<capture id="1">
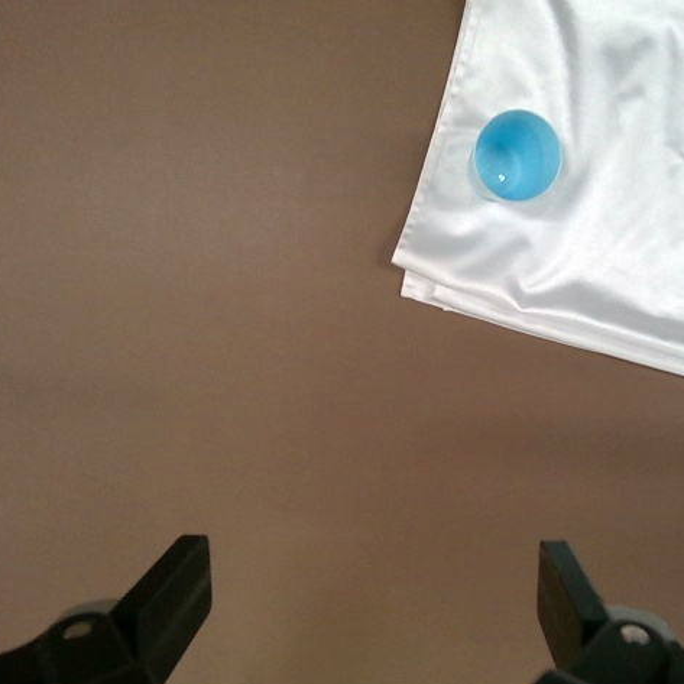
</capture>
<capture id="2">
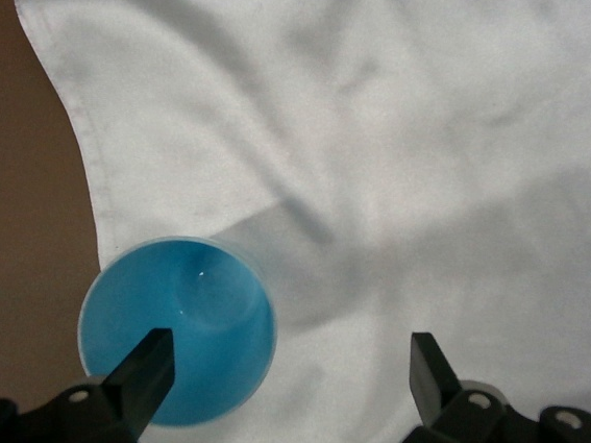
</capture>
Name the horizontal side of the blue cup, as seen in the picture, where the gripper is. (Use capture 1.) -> Left.
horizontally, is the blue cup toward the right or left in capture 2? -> Left.
